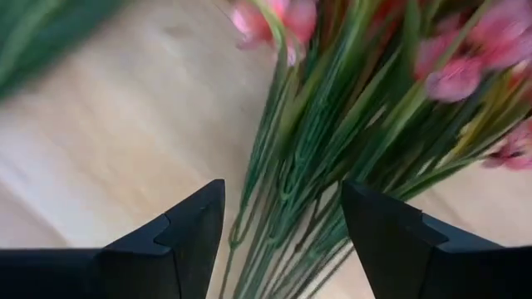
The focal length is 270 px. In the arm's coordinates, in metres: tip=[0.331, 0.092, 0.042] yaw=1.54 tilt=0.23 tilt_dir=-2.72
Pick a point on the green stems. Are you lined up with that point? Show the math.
Green stems: at (320, 179)
Spot straight below the gripper: (291, 172)
Error right in the image ≈ 0.015 m
Error up in the image ≈ -0.005 m
Image right, in the arm's axes = (cos(yaw), sin(yaw)) = (cos(1.54), sin(1.54)) = (0.031, 1.000)
Image up, in the arm's axes = (-sin(yaw), cos(yaw)) = (-1.000, 0.031)
Move = error right × image right + error up × image up = 0.015 × (0.031, 1.000) + (-0.005) × (-1.000, 0.031) = (0.005, 0.015) m
Target = tip + move = (0.331, 0.092) + (0.005, 0.015) = (0.336, 0.107) m
Distance to move = √(0.005² + 0.015²) = 0.016 m
Lined up (within 0.02 m)? 0.016 < 0.02, so yes
